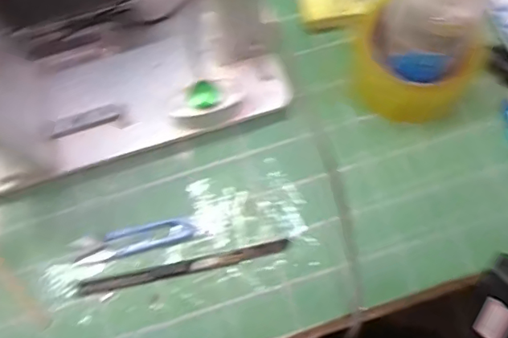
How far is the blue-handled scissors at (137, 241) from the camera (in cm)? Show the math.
Opposite edges: (72, 261), (199, 229)
Physical span across the line of sight ≈ 10.8 cm
Span in pixels = sqrt((199 - 72)^2 + (261 - 229)^2) = 131 px
Focal length ≈ 530 px
Distance from the camera = focal length * physical span / span in pixels = 530 * 10.8 / 131 = 43.7 cm
